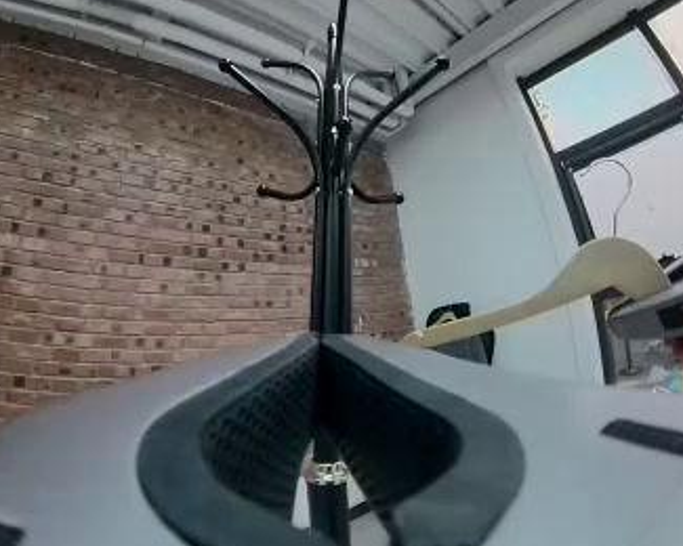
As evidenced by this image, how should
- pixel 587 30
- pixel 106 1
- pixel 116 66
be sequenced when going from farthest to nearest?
pixel 587 30 → pixel 116 66 → pixel 106 1

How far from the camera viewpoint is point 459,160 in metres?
2.087

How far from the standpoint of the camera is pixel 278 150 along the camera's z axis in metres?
1.781

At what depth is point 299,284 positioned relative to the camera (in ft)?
5.741

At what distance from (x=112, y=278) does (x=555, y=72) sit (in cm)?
292.6

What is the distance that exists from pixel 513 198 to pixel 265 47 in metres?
1.717

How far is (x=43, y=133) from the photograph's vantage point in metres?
0.925

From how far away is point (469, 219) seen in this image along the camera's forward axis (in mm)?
2045

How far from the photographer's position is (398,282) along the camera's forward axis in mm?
2329

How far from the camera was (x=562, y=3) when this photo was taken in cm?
128.8

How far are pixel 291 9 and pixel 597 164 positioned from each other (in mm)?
2211

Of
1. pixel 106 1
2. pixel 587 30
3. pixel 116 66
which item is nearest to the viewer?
pixel 106 1

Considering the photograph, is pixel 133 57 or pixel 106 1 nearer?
pixel 106 1

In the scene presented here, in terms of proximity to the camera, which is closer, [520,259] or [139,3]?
[139,3]

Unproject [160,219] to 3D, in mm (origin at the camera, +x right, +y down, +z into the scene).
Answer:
(-809, -210, 1282)

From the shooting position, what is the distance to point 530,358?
1.741m

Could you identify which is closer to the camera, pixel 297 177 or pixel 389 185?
pixel 297 177

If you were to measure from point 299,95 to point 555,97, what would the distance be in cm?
180.5

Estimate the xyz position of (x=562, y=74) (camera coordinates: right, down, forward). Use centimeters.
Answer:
(162.0, -130.1, 171.5)

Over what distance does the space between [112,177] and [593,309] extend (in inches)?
102.12

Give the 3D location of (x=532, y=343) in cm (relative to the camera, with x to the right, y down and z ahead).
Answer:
(108.3, 44.3, 173.5)

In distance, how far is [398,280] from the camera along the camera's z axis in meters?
2.331

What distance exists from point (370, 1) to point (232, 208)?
1.502 m
